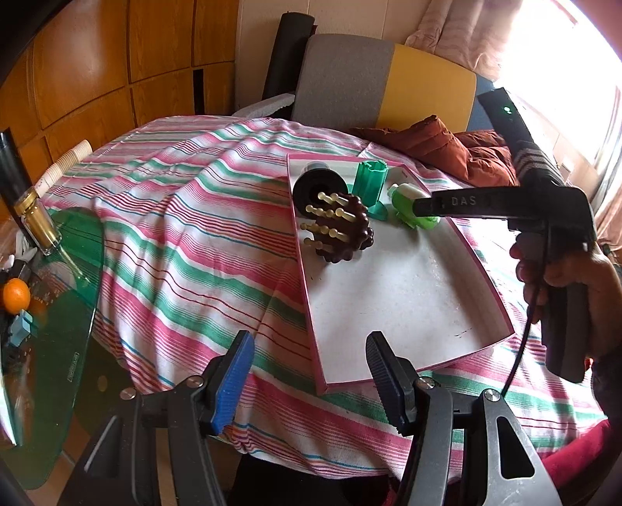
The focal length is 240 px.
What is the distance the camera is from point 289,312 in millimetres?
184

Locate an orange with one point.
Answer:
(15, 294)

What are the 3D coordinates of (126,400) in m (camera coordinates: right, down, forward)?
(-0.065, 0.046, 0.057)

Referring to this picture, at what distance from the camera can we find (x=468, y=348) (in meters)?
0.175

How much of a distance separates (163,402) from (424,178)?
49.2 cm

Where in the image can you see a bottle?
(35, 214)

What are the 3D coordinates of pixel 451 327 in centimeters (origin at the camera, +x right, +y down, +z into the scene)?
(13.3, 5.2, 18.9)

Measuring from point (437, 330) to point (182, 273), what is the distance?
9.36 inches

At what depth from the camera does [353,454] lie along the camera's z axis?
5.02 inches

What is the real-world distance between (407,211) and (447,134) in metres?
0.309

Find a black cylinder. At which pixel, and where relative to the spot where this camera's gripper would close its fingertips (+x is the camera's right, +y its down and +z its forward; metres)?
(311, 187), offset (0.003, -0.122, 0.107)

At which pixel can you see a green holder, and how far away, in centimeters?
(372, 182), 25.5 centimeters

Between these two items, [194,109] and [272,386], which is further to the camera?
[194,109]

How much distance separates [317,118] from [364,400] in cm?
107.6

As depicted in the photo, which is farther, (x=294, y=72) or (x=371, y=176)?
(x=294, y=72)

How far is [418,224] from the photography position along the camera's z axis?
9.78 inches

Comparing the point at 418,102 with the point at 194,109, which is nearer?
the point at 418,102

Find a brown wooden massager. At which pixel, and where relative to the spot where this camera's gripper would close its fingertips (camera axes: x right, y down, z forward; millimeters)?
(341,234), offset (26, -64, 56)

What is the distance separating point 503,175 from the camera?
38.2 cm

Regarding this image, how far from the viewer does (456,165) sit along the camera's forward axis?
0.393 meters

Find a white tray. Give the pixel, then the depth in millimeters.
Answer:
(408, 303), 203 millimeters

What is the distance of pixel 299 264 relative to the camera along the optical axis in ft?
0.589

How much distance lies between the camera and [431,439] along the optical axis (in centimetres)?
4.8
